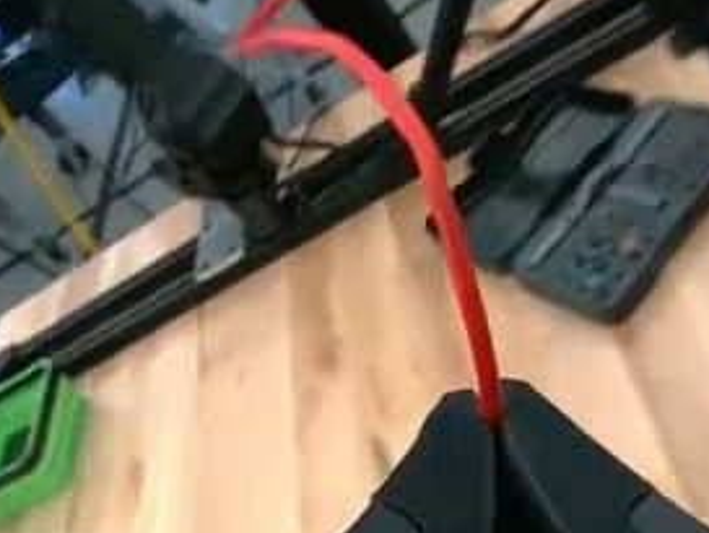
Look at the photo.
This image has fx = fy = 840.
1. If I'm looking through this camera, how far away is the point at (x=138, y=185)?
It's about 2900 millimeters away.
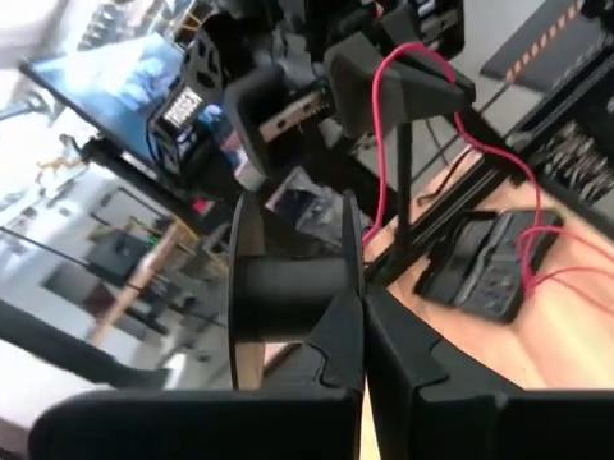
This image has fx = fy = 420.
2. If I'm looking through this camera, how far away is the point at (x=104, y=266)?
It's about 3808 millimeters away.
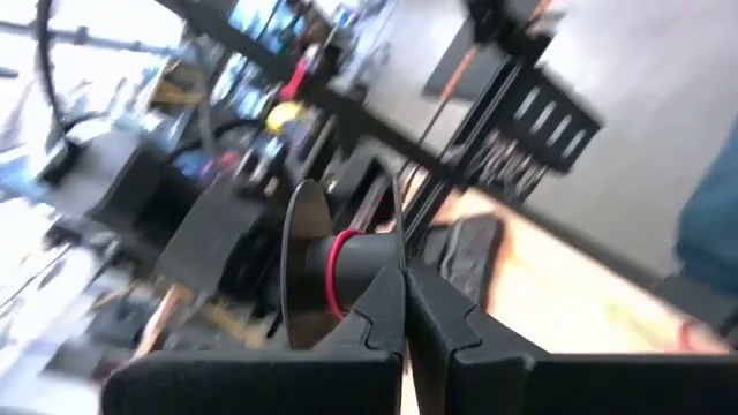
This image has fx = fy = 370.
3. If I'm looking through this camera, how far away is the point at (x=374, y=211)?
It's about 242 millimeters away.
